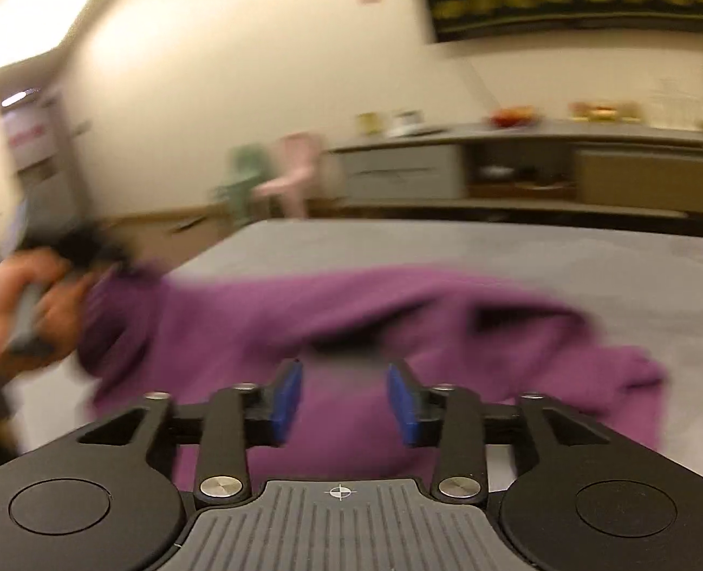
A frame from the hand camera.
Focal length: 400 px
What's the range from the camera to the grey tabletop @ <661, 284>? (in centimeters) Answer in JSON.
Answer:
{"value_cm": 29}
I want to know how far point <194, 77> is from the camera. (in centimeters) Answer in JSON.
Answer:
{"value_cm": 244}
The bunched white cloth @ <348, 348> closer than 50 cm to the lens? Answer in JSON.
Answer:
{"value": null}
